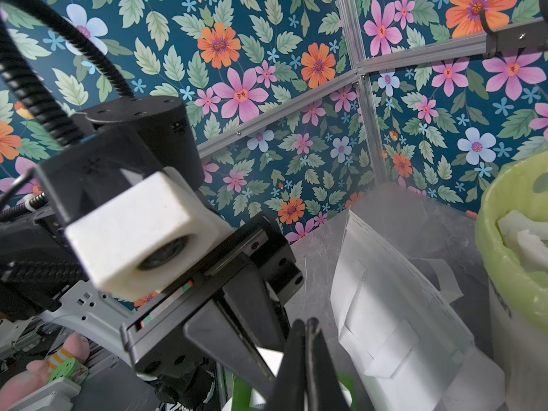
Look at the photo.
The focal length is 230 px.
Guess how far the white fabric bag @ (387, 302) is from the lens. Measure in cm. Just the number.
29.3
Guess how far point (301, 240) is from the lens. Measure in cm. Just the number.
80.3
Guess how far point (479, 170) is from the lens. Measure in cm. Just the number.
51.8
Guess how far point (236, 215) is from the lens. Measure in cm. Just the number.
76.5
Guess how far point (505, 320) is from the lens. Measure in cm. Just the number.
20.8
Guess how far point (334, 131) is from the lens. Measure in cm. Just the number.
77.6
